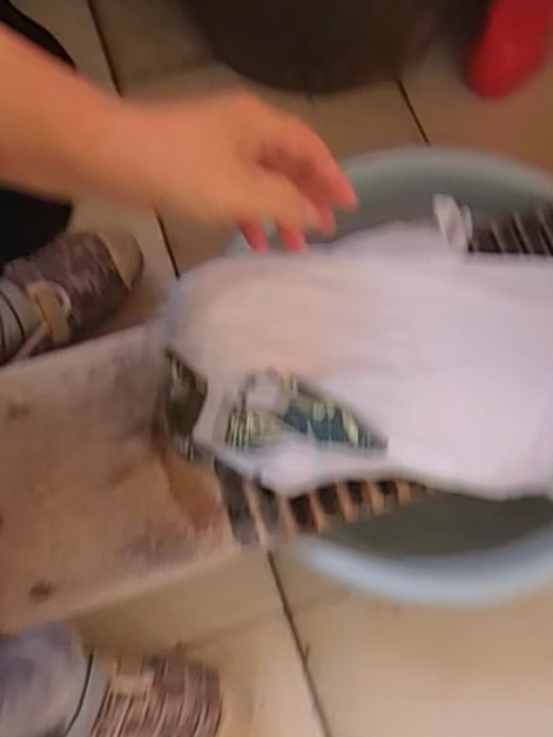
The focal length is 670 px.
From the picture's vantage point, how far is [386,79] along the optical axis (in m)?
0.79

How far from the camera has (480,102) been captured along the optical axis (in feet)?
2.54

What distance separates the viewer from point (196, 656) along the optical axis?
21.10 inches

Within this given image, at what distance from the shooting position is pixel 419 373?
1.448ft

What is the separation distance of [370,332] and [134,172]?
0.18m

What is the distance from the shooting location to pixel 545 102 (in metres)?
0.74

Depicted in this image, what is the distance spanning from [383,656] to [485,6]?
0.63 m

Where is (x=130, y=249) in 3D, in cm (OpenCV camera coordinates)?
(-12.9, -10.3, 63.4)

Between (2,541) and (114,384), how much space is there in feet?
0.42

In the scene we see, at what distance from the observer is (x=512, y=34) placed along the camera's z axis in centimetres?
70.9

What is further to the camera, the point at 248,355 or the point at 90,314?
the point at 90,314

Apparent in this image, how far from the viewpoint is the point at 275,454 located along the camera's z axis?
1.408 ft

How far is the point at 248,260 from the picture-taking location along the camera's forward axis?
0.43m

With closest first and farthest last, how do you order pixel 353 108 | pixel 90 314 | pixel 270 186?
pixel 270 186 < pixel 90 314 < pixel 353 108

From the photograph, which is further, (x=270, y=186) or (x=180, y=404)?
(x=180, y=404)

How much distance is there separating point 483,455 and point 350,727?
0.26m

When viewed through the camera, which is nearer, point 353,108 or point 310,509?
point 310,509

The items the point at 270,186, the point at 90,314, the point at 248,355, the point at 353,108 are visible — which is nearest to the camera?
the point at 270,186

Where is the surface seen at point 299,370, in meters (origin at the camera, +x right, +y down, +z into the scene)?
(0.017, 0.004, 0.431)

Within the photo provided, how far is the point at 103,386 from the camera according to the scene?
0.49 m

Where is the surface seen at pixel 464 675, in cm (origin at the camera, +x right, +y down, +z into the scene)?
(15.7, 25.5, 51.7)

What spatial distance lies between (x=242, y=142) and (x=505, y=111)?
0.54 m

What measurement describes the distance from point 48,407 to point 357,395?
221mm
